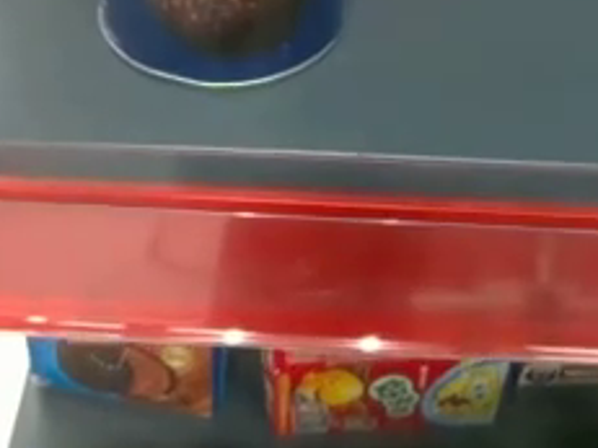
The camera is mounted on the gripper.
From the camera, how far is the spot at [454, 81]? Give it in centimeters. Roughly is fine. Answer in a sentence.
Looking through the camera, the spot at [454, 81] is about 22 centimeters away.

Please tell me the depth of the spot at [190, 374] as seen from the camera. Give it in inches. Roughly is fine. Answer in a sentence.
The range from the camera to the spot at [190, 374] is 22 inches.

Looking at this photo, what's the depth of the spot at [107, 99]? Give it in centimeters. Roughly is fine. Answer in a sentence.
The spot at [107, 99] appears at a camera distance of 21 centimeters.

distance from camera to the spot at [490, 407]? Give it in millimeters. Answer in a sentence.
The z-distance from the camera to the spot at [490, 407] is 582 millimeters.

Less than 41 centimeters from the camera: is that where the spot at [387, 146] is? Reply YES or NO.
YES

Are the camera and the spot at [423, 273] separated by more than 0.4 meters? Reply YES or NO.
NO

